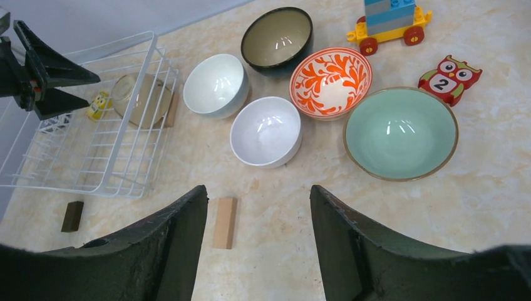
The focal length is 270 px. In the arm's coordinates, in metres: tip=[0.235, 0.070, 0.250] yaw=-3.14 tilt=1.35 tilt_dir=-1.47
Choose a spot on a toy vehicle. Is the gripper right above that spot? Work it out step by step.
Toy vehicle: at (393, 20)
Going straight down, the gripper lands at: (333, 244)
Error right in the picture ~ 0.128 m
Error up in the picture ~ 0.296 m
Picture right, in the arm's axes = (cos(yaw), sin(yaw)) = (cos(-3.14), sin(-3.14)) = (-1.000, -0.002)
Picture up, in the arm's axes = (-sin(yaw), cos(yaw)) = (0.002, -1.000)
Move = error right * picture right + error up * picture up = 0.128 * (-1.000, -0.002) + 0.296 * (0.002, -1.000) = (-0.127, -0.296) m
Target = tip + move = (0.235, 0.070) + (-0.127, -0.296) = (0.108, -0.226) m
Distance to move = sqrt((-0.127)**2 + (-0.296)**2) = 0.322 m
Lined up (within 0.02 m)? 0.322 >= 0.02, so no
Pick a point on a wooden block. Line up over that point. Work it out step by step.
Wooden block: at (225, 219)
Going straight down, the gripper lands at: (333, 244)
Error right in the picture ~ -0.153 m
Error up in the picture ~ 0.043 m
Picture right, in the arm's axes = (cos(yaw), sin(yaw)) = (cos(-3.14), sin(-3.14)) = (-1.000, -0.002)
Picture up, in the arm's axes = (-sin(yaw), cos(yaw)) = (0.002, -1.000)
Move = error right * picture right + error up * picture up = -0.153 * (-1.000, -0.002) + 0.043 * (0.002, -1.000) = (0.153, -0.043) m
Target = tip + move = (0.235, 0.070) + (0.153, -0.043) = (0.388, 0.027) m
Distance to move = sqrt(0.153**2 + (-0.043)**2) = 0.159 m
Lined up already (within 0.02 m)? 0.159 >= 0.02, so no
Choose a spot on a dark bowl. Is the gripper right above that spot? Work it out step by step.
Dark bowl: at (277, 41)
Going straight down, the gripper lands at: (333, 244)
Error right in the picture ~ -0.052 m
Error up in the picture ~ 0.340 m
Picture right, in the arm's axes = (cos(yaw), sin(yaw)) = (cos(-3.14), sin(-3.14)) = (-1.000, -0.002)
Picture up, in the arm's axes = (-sin(yaw), cos(yaw)) = (0.002, -1.000)
Move = error right * picture right + error up * picture up = -0.052 * (-1.000, -0.002) + 0.340 * (0.002, -1.000) = (0.053, -0.340) m
Target = tip + move = (0.235, 0.070) + (0.053, -0.340) = (0.288, -0.270) m
Distance to move = sqrt(0.053**2 + (-0.340)**2) = 0.344 m
Lined up (within 0.02 m)? 0.344 >= 0.02, so no
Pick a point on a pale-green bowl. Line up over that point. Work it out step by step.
Pale-green bowl: at (401, 133)
Going straight down, the gripper lands at: (333, 244)
Error right in the picture ~ 0.105 m
Error up in the picture ~ 0.129 m
Picture right, in the arm's axes = (cos(yaw), sin(yaw)) = (cos(-3.14), sin(-3.14)) = (-1.000, -0.002)
Picture up, in the arm's axes = (-sin(yaw), cos(yaw)) = (0.002, -1.000)
Move = error right * picture right + error up * picture up = 0.105 * (-1.000, -0.002) + 0.129 * (0.002, -1.000) = (-0.105, -0.129) m
Target = tip + move = (0.235, 0.070) + (-0.105, -0.129) = (0.130, -0.059) m
Distance to move = sqrt((-0.105)**2 + (-0.129)**2) = 0.166 m
Lined up already (within 0.02 m)? 0.166 >= 0.02, so no
